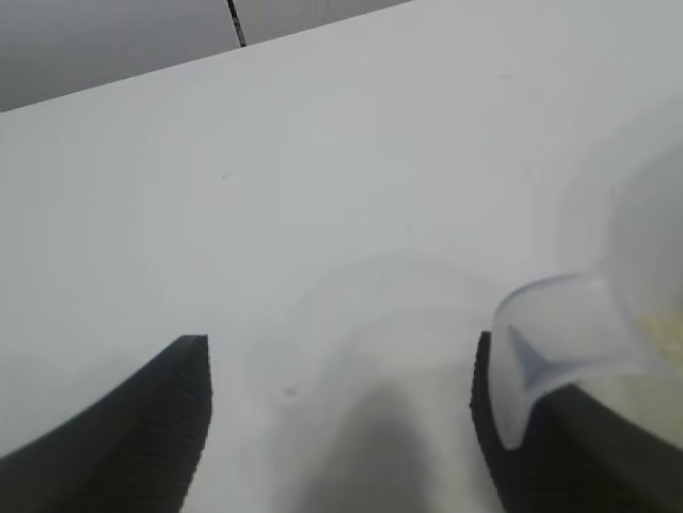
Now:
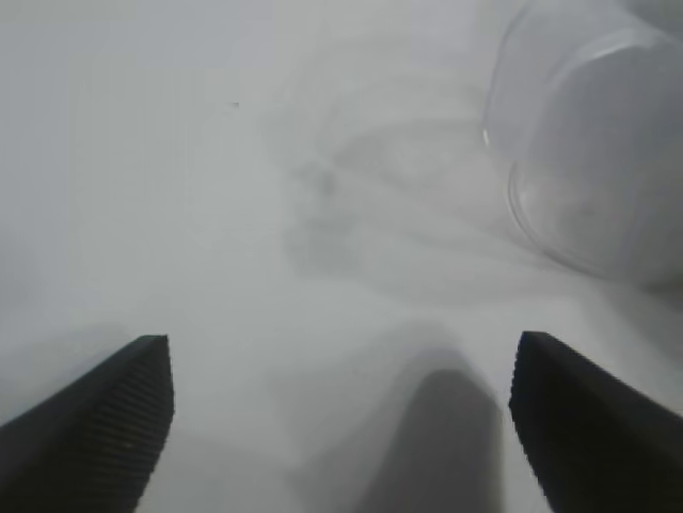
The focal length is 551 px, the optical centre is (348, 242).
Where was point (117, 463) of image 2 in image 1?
on the gripper
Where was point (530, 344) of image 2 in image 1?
on the gripper
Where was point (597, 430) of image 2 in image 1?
on the gripper
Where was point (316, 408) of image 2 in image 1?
out of view
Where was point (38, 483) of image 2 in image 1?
on the gripper
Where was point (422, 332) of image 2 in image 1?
out of view
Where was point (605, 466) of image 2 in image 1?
on the gripper
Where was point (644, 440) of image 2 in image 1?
on the gripper
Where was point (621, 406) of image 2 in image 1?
on the gripper
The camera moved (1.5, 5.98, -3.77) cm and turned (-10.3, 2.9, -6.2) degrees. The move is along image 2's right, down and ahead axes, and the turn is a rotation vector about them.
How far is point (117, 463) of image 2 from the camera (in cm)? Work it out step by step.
In image 1: it moves with the camera, so can't triangulate
Depth by eye ≈ 9.7 cm
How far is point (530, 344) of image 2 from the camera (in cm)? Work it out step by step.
In image 1: it moves with the camera, so can't triangulate
Depth by eye ≈ 11.3 cm
